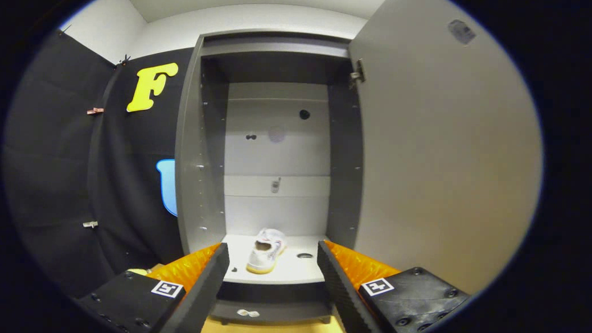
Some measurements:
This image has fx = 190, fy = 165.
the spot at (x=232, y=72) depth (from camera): 467 mm.
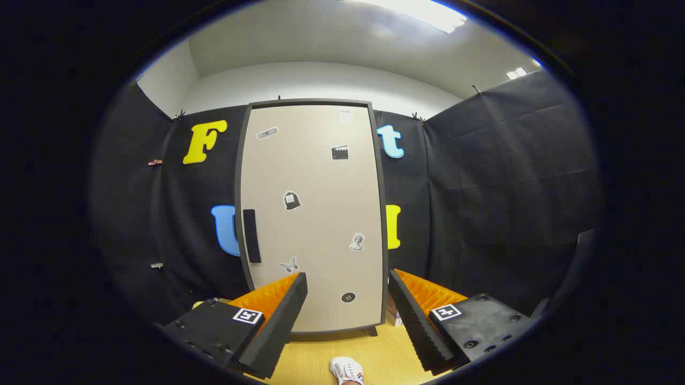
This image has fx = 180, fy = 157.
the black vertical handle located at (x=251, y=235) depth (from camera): 363 mm.
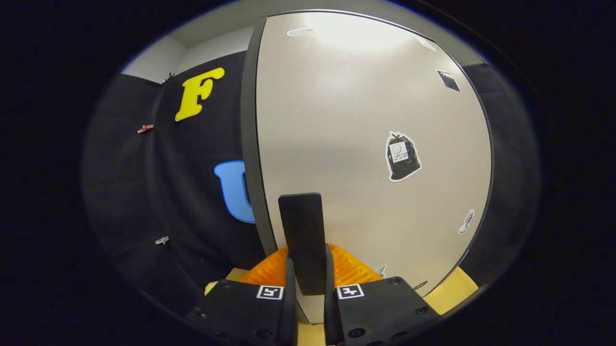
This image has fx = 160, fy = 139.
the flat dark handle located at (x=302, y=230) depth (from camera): 105 mm.
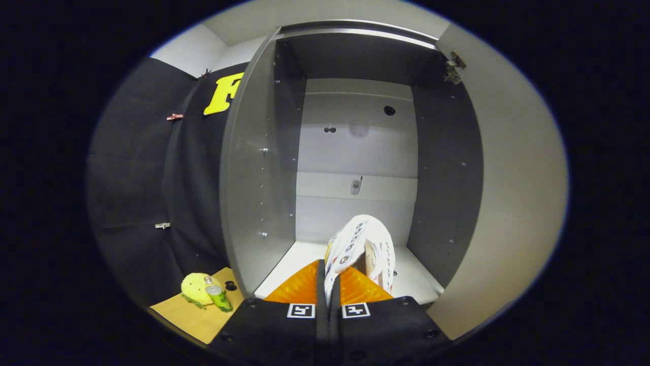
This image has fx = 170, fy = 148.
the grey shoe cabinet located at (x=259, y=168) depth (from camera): 247 mm.
